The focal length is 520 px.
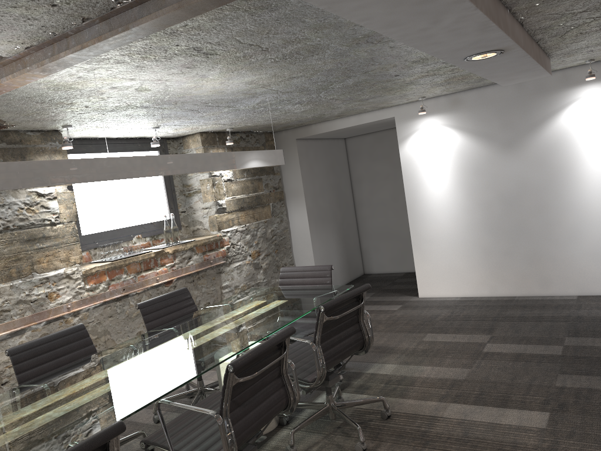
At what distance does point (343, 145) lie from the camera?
24.5 ft

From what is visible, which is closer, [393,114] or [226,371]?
[226,371]

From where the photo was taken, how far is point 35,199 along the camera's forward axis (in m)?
3.77

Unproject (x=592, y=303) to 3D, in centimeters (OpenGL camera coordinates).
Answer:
(264, -71, -471)

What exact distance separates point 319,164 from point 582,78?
10.4 feet

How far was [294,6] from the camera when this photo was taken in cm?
200

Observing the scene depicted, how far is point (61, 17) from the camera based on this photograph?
1.75m

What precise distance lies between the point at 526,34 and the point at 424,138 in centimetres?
256

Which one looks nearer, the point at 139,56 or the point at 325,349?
the point at 139,56

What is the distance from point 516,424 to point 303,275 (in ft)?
5.85

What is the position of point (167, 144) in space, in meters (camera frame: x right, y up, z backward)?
(-1.39, 0.85, -5.45)

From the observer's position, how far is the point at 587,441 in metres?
2.58

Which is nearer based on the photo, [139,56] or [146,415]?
[139,56]

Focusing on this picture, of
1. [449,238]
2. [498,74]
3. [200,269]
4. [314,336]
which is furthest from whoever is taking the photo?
[449,238]

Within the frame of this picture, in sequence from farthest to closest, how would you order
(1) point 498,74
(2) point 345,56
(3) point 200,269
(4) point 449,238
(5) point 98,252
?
(4) point 449,238 > (3) point 200,269 > (5) point 98,252 > (1) point 498,74 > (2) point 345,56

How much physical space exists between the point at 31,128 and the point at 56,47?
2.04 metres

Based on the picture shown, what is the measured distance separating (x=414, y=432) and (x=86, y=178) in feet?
7.20

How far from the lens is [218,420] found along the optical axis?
200 centimetres

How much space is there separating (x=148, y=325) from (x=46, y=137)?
5.39 feet

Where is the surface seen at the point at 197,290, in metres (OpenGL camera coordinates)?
(-1.01, -0.64, -5.13)

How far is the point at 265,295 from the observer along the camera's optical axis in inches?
150

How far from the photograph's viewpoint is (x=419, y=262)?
229 inches

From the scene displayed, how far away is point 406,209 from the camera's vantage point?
23.7 feet
